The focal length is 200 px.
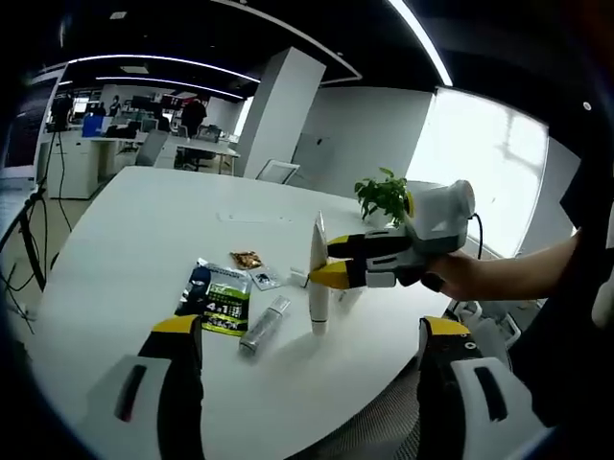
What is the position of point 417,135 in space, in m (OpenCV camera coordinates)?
(1.457, -1.291, 2.301)

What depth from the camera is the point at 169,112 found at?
3295 millimetres

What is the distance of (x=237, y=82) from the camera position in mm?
4647

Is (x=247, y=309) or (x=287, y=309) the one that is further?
(x=287, y=309)

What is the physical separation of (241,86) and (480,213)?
22.048 feet

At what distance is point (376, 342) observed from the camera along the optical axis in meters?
0.327

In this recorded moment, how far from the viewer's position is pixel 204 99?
4.715 m

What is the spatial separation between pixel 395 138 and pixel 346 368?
2.979m

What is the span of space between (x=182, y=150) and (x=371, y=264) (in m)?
3.756

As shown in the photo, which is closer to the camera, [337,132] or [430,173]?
[430,173]

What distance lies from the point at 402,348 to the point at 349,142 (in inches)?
128.77

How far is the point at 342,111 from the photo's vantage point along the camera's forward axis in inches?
125.88

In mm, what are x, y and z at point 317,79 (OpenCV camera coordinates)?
(85, -2445, 2638)

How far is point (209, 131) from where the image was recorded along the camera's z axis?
10.552ft

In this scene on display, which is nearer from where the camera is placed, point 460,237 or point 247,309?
point 460,237

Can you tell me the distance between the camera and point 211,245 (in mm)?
438

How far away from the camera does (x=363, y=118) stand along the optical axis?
2.902 metres

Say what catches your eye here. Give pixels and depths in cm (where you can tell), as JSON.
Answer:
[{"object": "silver tube", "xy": [263, 324], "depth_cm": 26.4}, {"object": "round white table", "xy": [125, 230]}, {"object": "white tube", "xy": [318, 302], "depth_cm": 25.3}]
